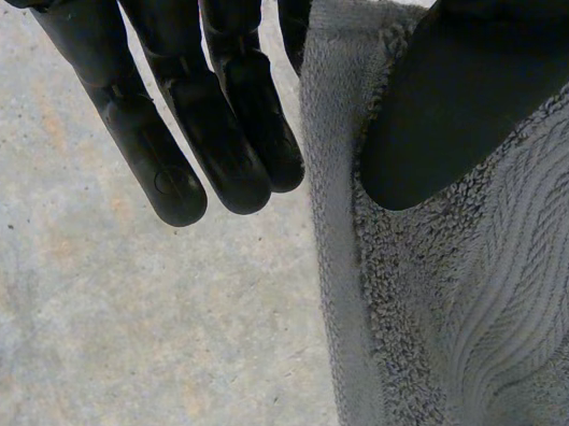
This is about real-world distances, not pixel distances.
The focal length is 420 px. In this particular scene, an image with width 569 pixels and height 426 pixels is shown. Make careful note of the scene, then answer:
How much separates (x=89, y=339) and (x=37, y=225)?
0.173m

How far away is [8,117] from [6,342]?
0.313m

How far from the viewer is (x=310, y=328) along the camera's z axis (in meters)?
0.618

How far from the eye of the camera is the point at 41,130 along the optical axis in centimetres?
61.2

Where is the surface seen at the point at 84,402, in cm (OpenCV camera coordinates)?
(-26.1, 24.8, 54.9)

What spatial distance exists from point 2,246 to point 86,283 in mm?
121

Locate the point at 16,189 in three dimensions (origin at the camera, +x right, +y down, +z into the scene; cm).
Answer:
(-37.2, -3.2, 59.0)

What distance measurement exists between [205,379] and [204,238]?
19.6cm

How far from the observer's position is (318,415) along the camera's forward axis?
1.948 ft

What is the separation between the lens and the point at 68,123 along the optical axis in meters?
0.621

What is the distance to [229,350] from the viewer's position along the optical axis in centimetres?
59.3

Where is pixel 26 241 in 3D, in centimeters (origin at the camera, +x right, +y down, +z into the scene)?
(-35.2, 3.9, 57.8)

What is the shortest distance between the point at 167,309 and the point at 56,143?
0.942ft

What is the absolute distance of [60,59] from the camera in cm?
63.8

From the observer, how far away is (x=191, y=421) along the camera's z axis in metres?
0.565

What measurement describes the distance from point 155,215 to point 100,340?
0.605 ft

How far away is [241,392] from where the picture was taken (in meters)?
0.583

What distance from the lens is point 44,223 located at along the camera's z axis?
0.587 m
